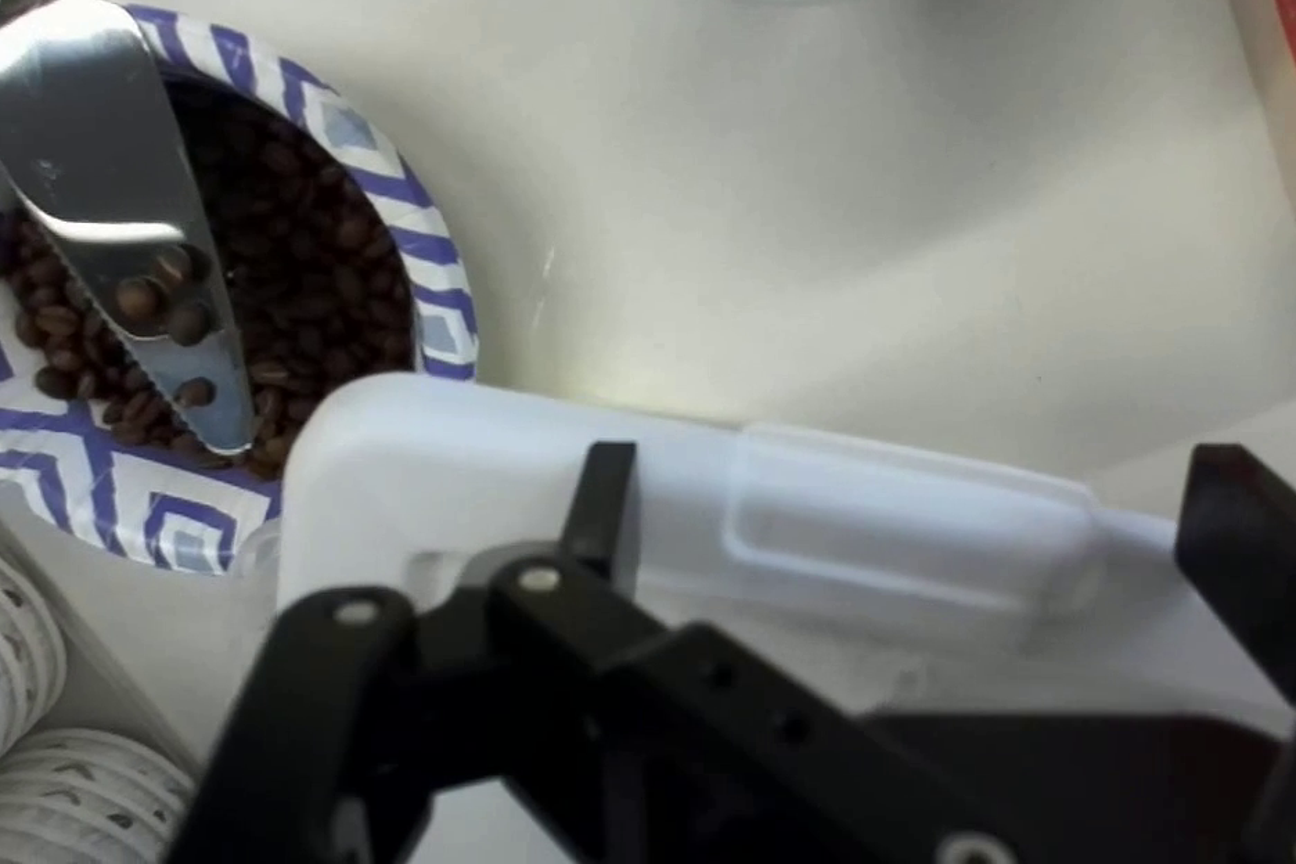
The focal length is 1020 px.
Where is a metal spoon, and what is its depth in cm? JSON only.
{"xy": [60, 83], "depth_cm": 22.1}
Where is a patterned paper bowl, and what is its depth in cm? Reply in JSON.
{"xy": [164, 513], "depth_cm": 27.6}
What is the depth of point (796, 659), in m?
0.170
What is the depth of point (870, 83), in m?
0.250
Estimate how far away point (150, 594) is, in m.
0.322
